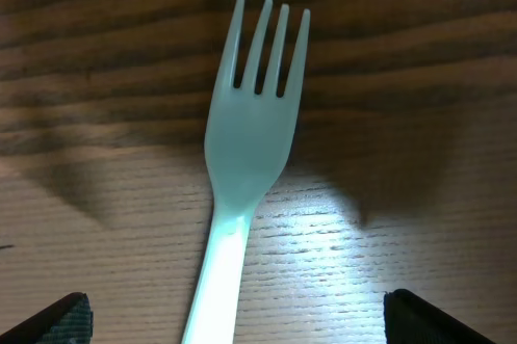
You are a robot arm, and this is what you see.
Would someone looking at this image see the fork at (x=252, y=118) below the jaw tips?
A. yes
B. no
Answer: B
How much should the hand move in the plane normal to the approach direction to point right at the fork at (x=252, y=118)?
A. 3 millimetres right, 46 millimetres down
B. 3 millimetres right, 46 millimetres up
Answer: B
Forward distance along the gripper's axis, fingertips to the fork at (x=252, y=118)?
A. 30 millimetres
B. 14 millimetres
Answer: A
